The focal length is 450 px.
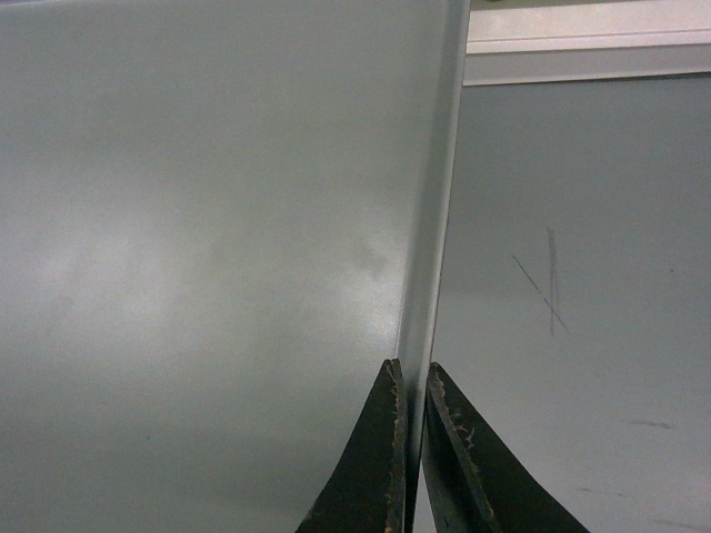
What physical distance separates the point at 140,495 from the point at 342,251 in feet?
0.26

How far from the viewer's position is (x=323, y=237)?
12.4cm

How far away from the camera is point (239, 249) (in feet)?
0.41

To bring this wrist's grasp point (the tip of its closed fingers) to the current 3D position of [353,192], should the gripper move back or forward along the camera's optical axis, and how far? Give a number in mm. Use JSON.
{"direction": "forward", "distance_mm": 26}

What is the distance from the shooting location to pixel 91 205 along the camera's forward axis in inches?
5.66

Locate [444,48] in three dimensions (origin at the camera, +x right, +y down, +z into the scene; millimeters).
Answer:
(26, -74, 142)

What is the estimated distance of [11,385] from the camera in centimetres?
12.8

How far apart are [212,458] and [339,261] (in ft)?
0.20

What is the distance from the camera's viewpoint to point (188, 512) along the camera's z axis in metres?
0.11

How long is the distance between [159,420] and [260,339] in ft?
0.11

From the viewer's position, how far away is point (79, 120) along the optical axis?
0.16 metres

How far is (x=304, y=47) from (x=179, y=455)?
0.432ft

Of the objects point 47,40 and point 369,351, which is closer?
point 369,351

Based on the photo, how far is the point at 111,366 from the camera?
0.401ft

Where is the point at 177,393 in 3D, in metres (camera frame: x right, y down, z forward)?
(-0.049, 0.031, 0.116)

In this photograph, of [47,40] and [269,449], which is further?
[47,40]

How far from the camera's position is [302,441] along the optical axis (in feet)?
0.36

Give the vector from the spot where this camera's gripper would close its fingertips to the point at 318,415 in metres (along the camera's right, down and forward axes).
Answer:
(-0.020, 0.012, 0.010)

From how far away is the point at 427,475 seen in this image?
0.286 ft

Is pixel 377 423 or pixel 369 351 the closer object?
pixel 377 423

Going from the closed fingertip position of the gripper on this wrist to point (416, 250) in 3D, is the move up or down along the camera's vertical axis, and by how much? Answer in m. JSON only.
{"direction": "up", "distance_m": 0.030}

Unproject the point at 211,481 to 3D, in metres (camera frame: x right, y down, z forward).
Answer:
(-0.038, 0.051, 0.109)

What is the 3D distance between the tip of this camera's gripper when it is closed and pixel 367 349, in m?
0.01

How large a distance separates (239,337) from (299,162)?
0.05m

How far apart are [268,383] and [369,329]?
0.03 metres

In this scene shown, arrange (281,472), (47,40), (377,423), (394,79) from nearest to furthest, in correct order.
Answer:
(377,423)
(281,472)
(394,79)
(47,40)

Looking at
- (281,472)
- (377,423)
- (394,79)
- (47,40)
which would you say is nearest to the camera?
(377,423)
